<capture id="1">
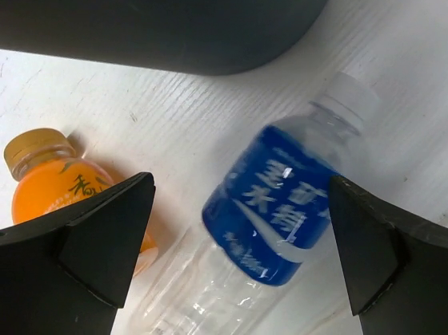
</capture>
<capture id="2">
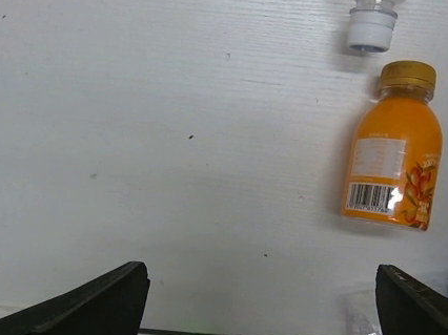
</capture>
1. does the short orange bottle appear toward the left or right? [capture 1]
left
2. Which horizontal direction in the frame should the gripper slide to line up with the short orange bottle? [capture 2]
right
